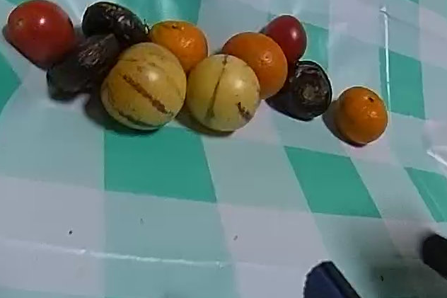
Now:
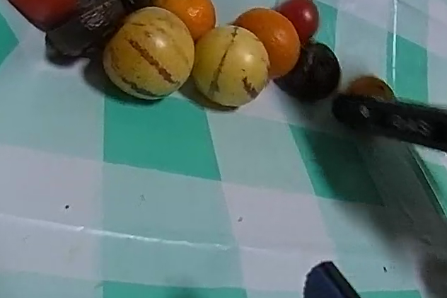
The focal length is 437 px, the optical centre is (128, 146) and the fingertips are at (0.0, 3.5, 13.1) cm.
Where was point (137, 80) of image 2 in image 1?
[133, 113]
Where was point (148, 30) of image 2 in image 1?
[141, 65]
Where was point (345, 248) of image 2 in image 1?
[342, 258]
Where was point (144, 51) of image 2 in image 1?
[137, 85]
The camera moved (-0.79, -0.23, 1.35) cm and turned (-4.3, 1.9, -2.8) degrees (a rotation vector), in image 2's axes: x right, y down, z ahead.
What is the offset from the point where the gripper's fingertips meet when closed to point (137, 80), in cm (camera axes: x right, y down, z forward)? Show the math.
Match in image 1: (133, 113)
Lens distortion: small
With the camera's turn undone = (133, 113) rotated by (4.3, -1.9, 2.8) degrees = (121, 80)
Disparity in x = 121 − 137 = -16 px
Pixels from centre = 121 − 128 = -7 px
Depth = (focal length × move right − pixels from centre × move ahead) / disparity = (437 × (-0.79) − (-7) × 1.35) / (-16) = (-345.23 − (-9.45)) / (-16) = -335.78 / (-16) = 21.0 cm
Right of the camera = (x − centre x) × depth / focal length = (137 − 128) × 21.0 / 437 = 0.4 cm
Down from the camera = (y − centre y) × depth / focal length = (80 − 146) × 21.0 / 437 = -3.2 cm
From the fingertips = (right, down, depth) − fingertips = (0.4, -3.2, 21.0) − (0.0, 3.5, 13.1) = (0.4, -6.7, 7.9) cm
Would the fingertips close on that exact spot? no
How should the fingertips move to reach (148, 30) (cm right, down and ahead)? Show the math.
Match in image 1: (141, 65)
Lens distortion: small
With the camera's turn undone = (141, 65) rotated by (4.3, -1.9, 2.8) degrees = (131, 31)
Disparity in x = 131 − 148 = -17 px
Pixels from centre = 131 − 128 = 3 px
Depth = (focal length × move right − pixels from centre × move ahead) / disparity = (437 × (-0.79) − 3 × 1.35) / (-17) = (-345.23 − 4.05) / (-17) = -349.28 / (-17) = 20.5 cm
Right of the camera ≈ 1.0 cm
Down from the camera ≈ -5.6 cm
From the fingertips = (right, down, depth) − fingertips = (1.0, -5.6, 20.5) − (0.0, 3.5, 13.1) = (1.0, -9.1, 7.4) cm
Would the fingertips close on that exact spot? no
